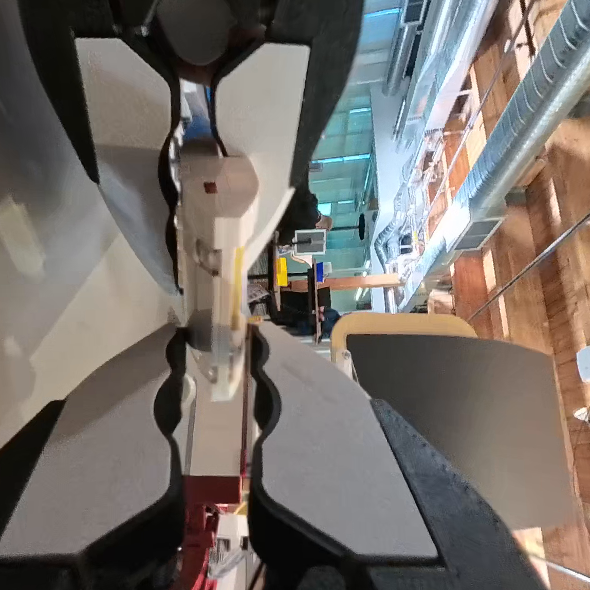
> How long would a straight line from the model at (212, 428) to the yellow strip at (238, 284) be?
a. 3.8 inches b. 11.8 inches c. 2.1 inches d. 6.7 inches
d
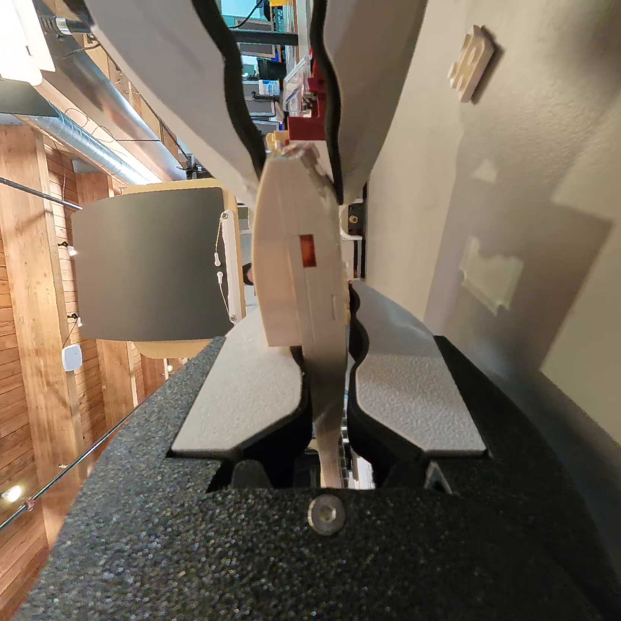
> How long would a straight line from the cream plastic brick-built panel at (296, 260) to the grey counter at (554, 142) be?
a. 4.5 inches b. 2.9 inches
b
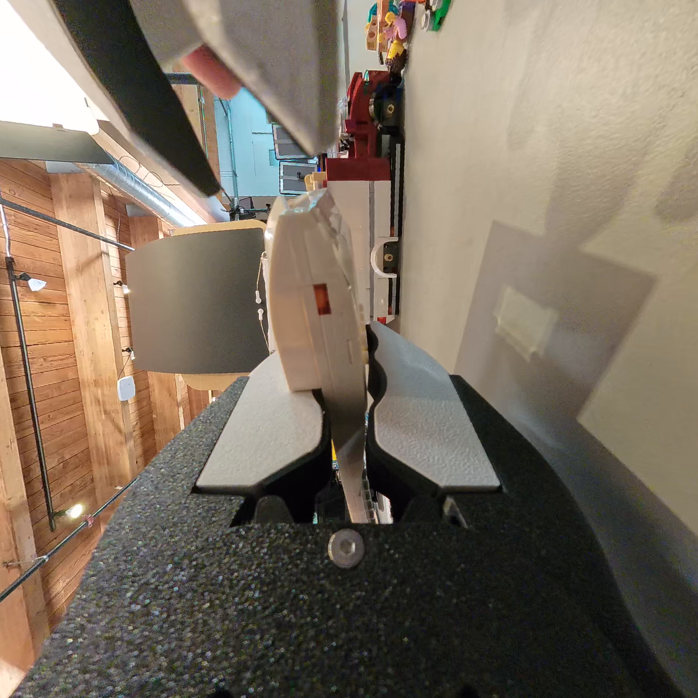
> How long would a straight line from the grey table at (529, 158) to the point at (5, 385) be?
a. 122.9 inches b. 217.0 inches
a
